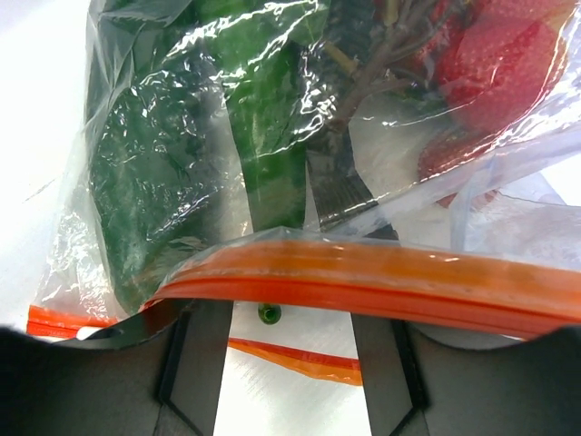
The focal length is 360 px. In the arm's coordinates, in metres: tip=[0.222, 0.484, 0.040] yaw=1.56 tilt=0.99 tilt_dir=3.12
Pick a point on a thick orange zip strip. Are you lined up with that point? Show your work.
Thick orange zip strip: at (369, 272)
Spot straight below the gripper: (289, 268)
Gap right in the image ≈ 0.021 m
Gap up in the image ≈ -0.001 m
Image right, in the arm's axes = (cos(yaw), sin(yaw)) = (cos(1.56), sin(1.56)) = (0.011, 1.000)
Image up, in the arm's axes = (-sin(yaw), cos(yaw)) = (-1.000, 0.011)
Move = gap right × image right + gap up × image up = 0.021 × (0.011, 1.000) + (-0.001) × (-1.000, 0.011) = (0.001, 0.021) m
Target = tip + move = (0.222, 0.484) + (0.001, 0.021) = (0.223, 0.505) m
Distance to move = √(0.001² + 0.021²) = 0.021 m
Lined up (within 0.02 m)? 0.021 ≥ 0.02, so no
